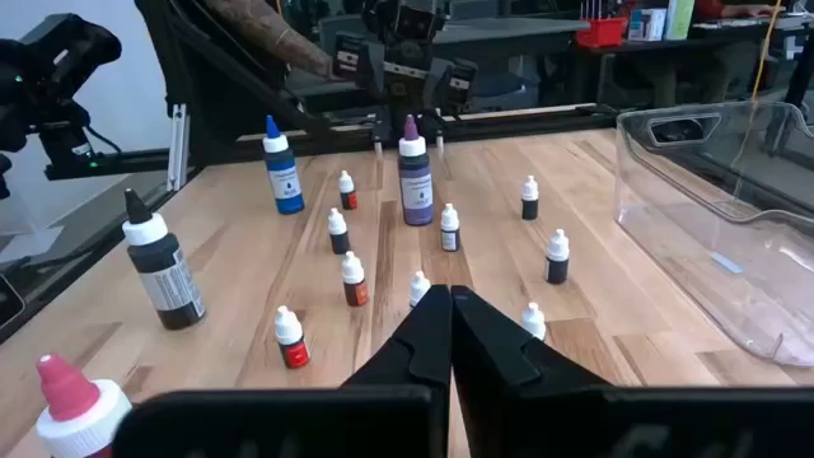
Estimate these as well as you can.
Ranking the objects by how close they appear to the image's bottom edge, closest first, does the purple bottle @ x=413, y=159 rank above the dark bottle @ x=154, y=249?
no
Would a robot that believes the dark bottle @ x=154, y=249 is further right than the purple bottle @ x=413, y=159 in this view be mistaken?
yes
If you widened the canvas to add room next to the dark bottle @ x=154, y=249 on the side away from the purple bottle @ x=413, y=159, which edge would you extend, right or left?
left
